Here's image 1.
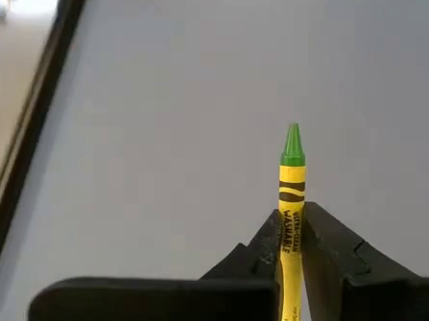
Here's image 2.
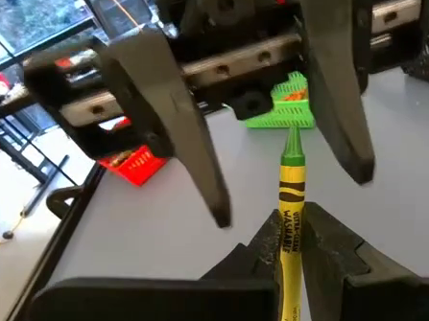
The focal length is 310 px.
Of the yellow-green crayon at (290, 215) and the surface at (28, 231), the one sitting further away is the surface at (28, 231).
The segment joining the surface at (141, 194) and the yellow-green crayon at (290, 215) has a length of 45.1 cm.
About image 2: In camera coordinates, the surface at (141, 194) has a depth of 51.9 cm.
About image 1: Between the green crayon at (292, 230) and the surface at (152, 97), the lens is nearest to the green crayon at (292, 230).
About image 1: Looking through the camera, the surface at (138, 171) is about 30.2 cm away.
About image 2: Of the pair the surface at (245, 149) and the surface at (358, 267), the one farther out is the surface at (245, 149).
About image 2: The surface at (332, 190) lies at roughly 34.7 cm from the camera.
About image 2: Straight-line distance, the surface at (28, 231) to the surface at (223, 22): 270.6 cm.
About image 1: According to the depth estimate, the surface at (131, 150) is 31.5 cm from the camera.
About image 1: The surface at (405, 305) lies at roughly 3.2 cm from the camera.
